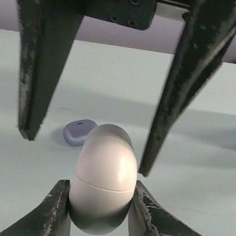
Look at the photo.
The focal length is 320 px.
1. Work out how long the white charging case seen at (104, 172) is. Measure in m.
0.045m.
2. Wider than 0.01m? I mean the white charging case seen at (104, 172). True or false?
True.
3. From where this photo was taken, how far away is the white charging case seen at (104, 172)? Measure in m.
0.116m.
